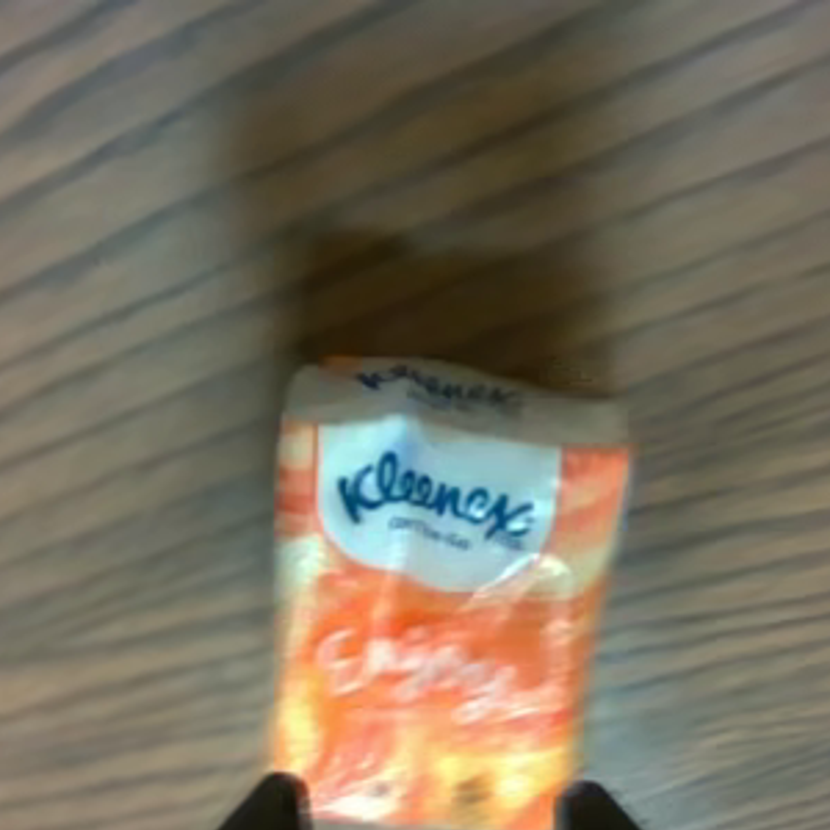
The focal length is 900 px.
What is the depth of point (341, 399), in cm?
11.6
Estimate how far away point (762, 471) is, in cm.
15.7
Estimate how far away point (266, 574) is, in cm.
16.5
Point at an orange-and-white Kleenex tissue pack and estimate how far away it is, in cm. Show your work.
Location: (455, 471)
Opposite edges: (279, 581), (599, 608)
Span in pixels = √((599 − 279)² + (608 − 581)²) = 321 px
Actual span ≈ 4.3 cm
Distance = focal length × actual span / span in pixels = 900 × 4.3 / 321 = 12.1 cm
